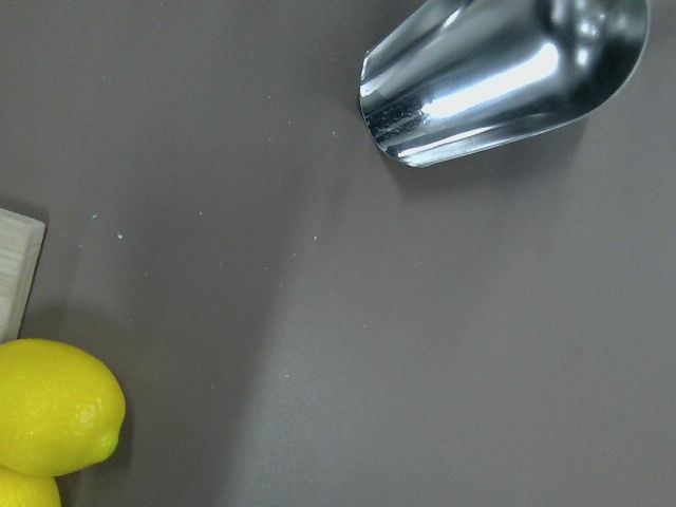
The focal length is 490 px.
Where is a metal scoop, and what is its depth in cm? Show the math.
Pixel: (496, 73)
Opposite edges: (359, 83), (624, 83)
Size in the image = 624 - 359 = 265 px
Actual size ~ 13.7 cm
Distance = focal length * actual size / size in the image = 490 * 13.7 / 265 = 25.3 cm
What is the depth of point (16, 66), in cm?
29.4
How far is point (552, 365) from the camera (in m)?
0.299
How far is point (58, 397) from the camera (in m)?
0.251
